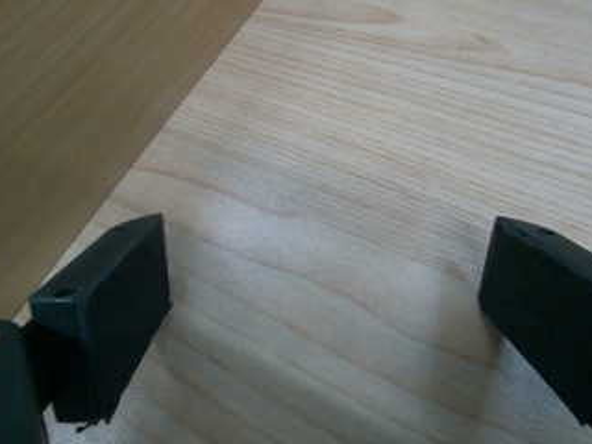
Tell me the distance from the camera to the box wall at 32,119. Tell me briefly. Somewhere near 0.083 m.
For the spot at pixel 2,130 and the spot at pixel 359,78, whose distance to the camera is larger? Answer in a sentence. The spot at pixel 359,78 is further away.
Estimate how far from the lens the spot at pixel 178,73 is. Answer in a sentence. That's 0.125 m.
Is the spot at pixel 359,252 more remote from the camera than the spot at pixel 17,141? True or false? True
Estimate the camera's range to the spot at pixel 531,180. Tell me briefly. 0.120 m or so.
